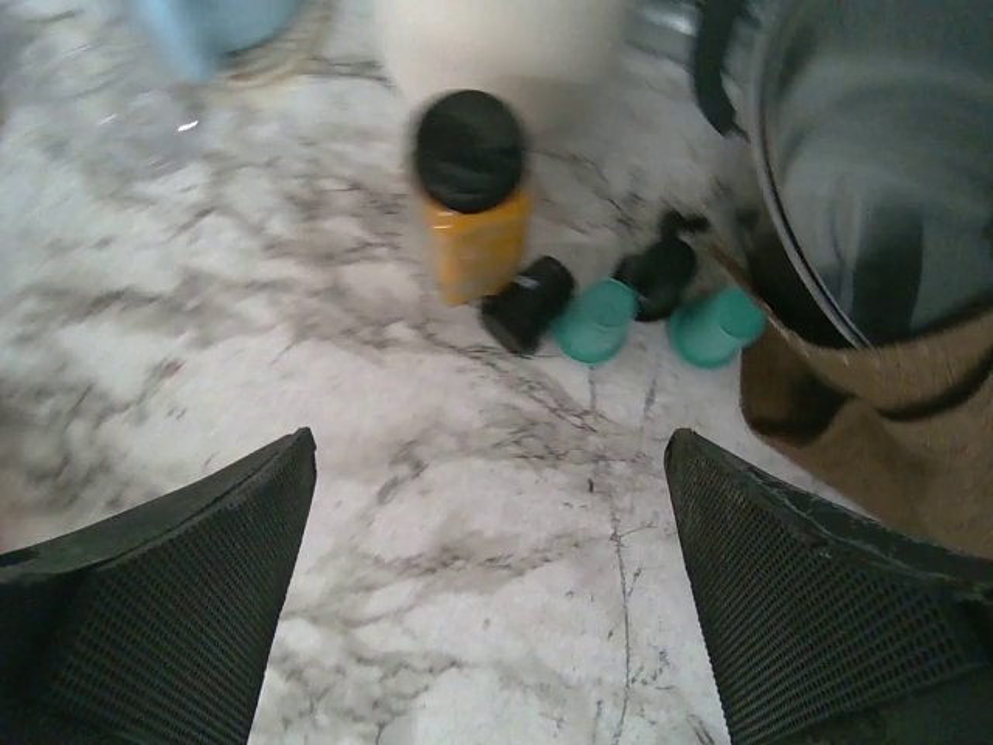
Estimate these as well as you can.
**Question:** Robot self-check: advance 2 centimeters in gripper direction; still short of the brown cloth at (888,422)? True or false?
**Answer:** True

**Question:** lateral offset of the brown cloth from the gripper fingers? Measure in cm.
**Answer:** 15 centimeters right

